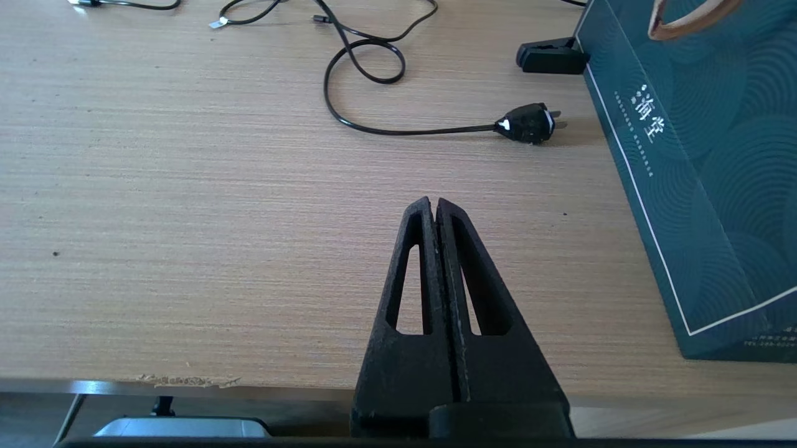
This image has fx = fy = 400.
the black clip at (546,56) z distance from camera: 0.36 metres
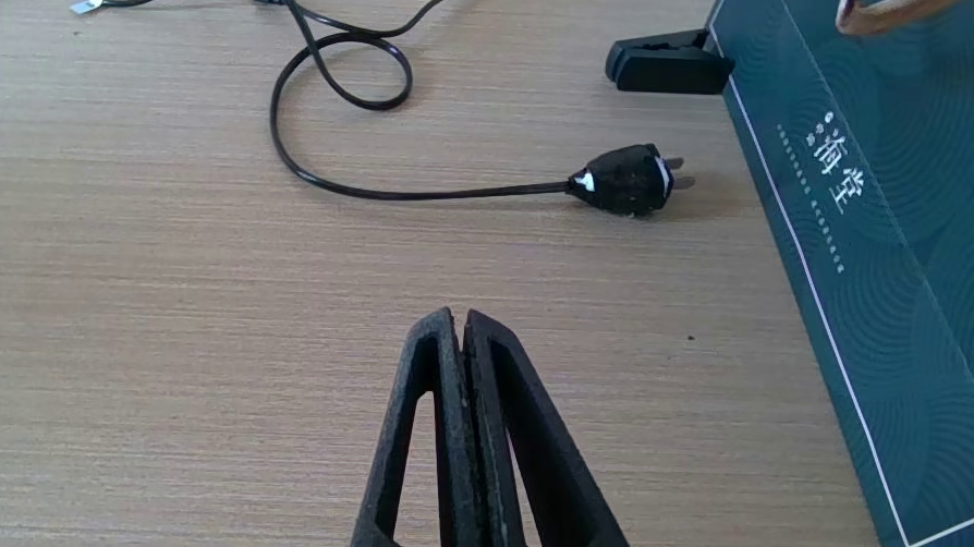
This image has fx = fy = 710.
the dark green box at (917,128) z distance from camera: 0.24 metres
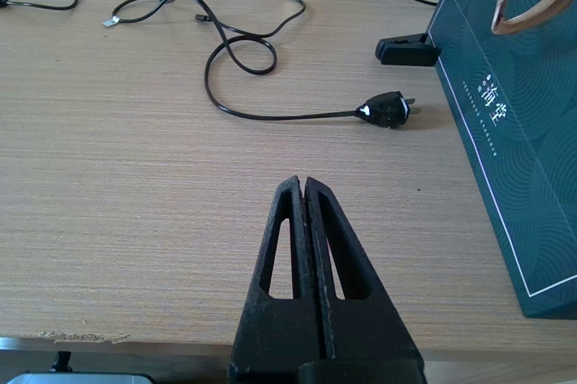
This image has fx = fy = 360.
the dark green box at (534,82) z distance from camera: 0.24 metres
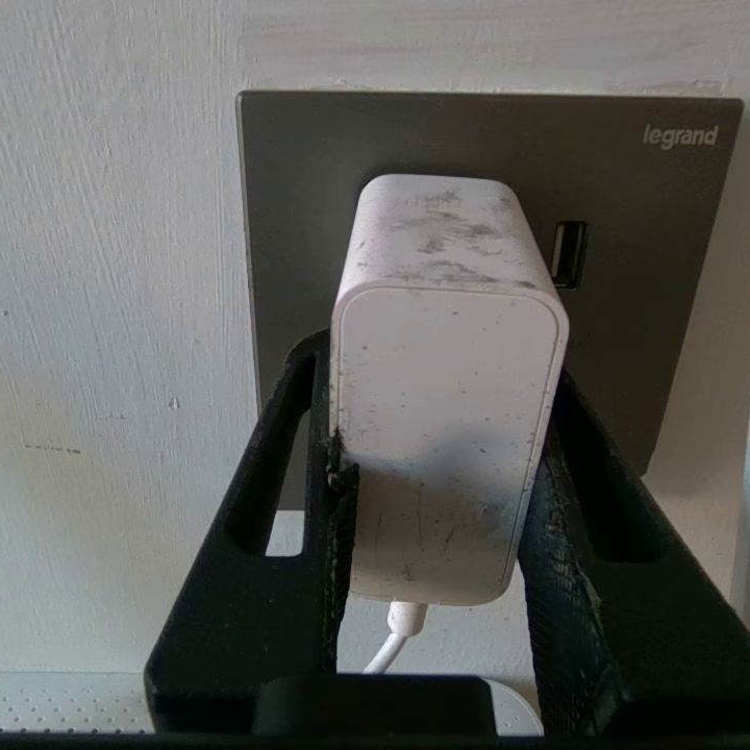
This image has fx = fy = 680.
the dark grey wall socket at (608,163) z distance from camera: 0.12 metres
